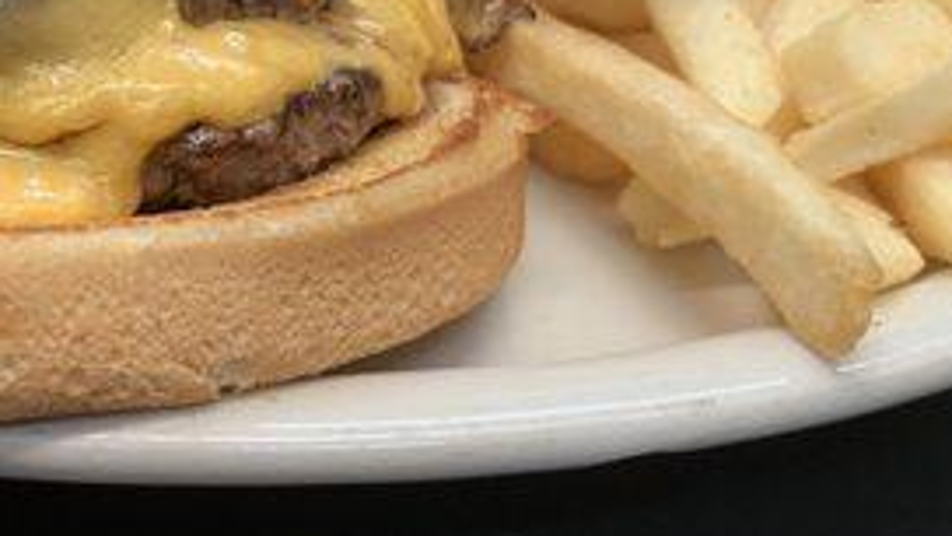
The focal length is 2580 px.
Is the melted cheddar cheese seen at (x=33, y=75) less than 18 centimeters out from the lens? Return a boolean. false
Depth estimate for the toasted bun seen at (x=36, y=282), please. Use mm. 266 millimeters
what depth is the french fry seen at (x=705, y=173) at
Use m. 0.298 meters
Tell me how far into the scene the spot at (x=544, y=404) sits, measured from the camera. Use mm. 264 millimeters
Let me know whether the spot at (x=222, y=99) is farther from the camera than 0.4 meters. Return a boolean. false
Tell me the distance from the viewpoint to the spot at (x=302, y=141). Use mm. 293 millimeters
